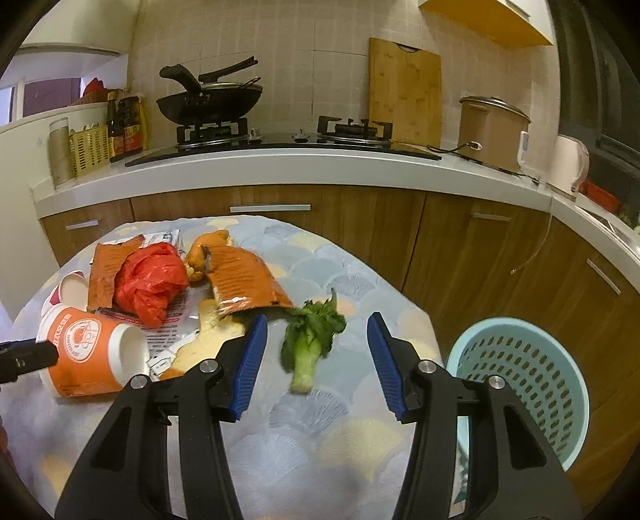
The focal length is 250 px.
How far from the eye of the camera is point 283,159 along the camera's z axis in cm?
36.9

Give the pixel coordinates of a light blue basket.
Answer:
[524, 384]

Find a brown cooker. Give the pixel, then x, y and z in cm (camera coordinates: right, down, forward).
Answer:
(491,127), at (53.9, -41.4, 54.5)

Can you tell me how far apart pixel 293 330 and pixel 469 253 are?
52.2 cm

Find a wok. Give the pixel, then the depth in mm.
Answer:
[209, 98], 439 mm

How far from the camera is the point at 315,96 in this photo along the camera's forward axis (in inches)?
30.83

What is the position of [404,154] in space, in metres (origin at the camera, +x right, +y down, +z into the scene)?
(0.180, -0.224, 0.467)

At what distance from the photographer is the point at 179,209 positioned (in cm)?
40.3

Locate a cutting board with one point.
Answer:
(403, 88)

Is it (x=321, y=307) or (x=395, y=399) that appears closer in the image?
(x=395, y=399)

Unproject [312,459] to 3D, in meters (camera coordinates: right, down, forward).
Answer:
(-0.005, 0.131, 0.123)

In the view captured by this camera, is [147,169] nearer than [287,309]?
No

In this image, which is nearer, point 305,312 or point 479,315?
point 305,312

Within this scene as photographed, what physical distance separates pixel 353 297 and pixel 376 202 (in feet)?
0.80

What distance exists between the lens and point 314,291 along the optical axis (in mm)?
261

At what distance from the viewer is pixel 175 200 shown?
0.39 m

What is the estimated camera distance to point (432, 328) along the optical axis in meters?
0.23

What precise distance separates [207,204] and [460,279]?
2.034ft

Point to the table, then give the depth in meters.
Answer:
(339,440), 0.135 meters

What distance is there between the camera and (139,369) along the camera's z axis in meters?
0.14

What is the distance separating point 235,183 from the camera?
0.38m

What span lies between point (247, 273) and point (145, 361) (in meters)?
0.13

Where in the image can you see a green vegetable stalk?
(310, 346)
